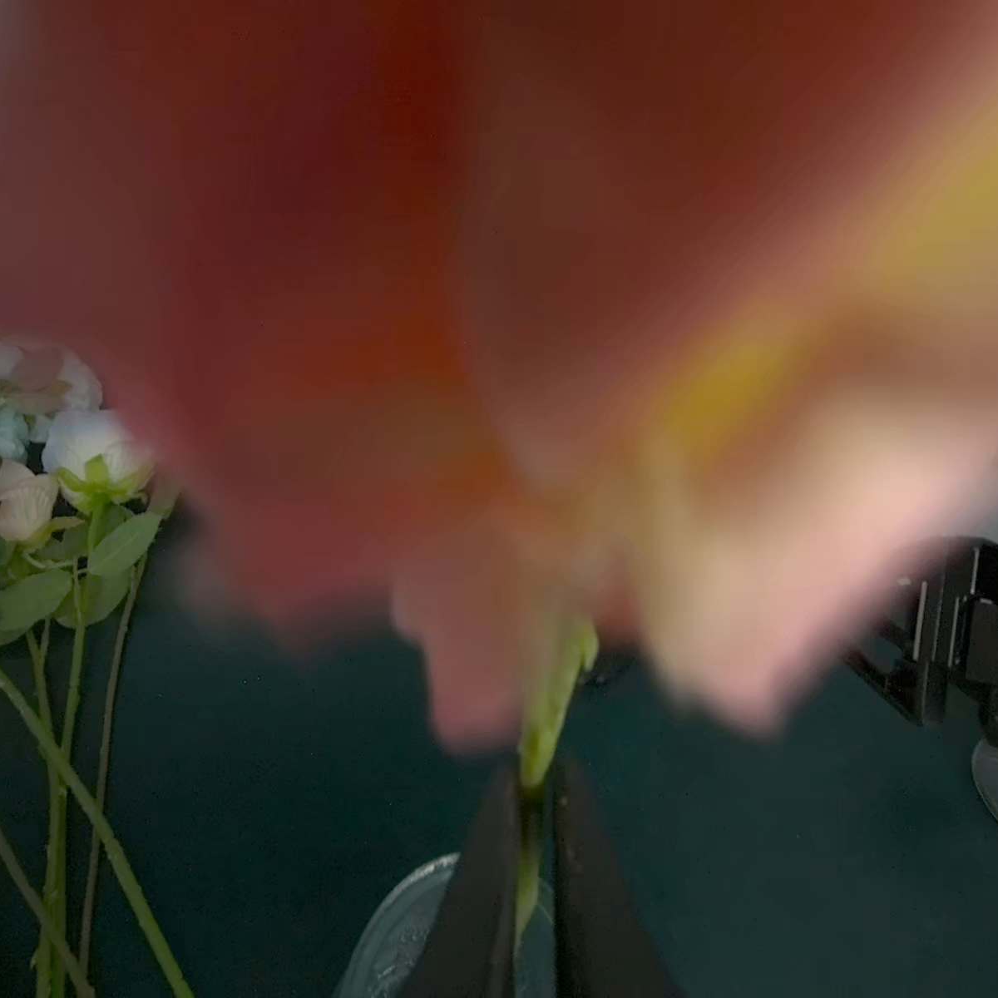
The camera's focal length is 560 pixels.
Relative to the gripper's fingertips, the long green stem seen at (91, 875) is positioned 0.23 m left, 0.21 m down and 0.11 m forward.
